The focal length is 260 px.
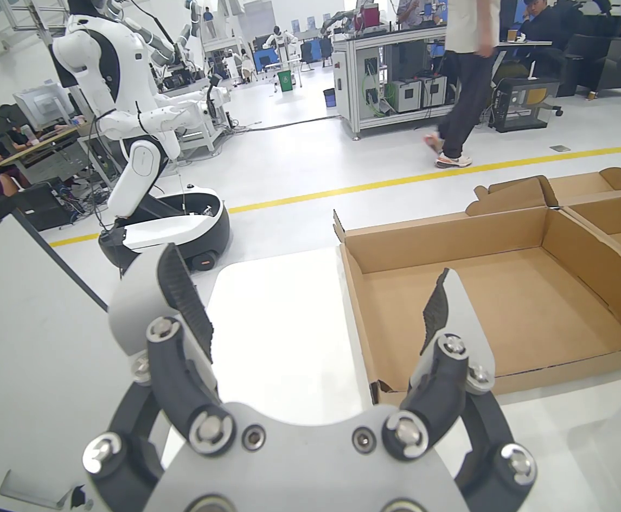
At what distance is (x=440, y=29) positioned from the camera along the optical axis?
92.14 inches

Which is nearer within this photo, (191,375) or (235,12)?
(191,375)

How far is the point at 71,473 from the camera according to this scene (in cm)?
38.1

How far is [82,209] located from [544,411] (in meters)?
3.624

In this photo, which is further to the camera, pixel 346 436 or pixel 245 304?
pixel 245 304

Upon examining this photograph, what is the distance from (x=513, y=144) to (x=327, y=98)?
9.661 feet

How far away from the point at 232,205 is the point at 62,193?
1.895 m

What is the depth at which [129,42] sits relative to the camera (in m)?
1.040

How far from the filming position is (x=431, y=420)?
2.54 inches

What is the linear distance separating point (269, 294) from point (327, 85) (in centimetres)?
598.8

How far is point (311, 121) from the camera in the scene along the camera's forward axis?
3.756 m

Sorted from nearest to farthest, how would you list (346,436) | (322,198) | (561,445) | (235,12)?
(346,436), (561,445), (322,198), (235,12)

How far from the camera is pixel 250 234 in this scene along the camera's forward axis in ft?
6.120

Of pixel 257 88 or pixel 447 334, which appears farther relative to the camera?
pixel 257 88

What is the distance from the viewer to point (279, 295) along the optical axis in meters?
0.421

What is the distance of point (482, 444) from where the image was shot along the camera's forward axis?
2.69 inches

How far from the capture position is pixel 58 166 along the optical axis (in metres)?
2.764

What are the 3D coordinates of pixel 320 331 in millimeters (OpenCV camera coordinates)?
(14, 106, 362)

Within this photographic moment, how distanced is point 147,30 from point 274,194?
7.371 feet

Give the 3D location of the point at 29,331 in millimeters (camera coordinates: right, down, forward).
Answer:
(-438, 116, 367)

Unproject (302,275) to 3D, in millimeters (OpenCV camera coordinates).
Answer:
(-14, 33, 448)

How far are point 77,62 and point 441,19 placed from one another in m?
3.318

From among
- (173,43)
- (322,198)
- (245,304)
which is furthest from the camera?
(173,43)
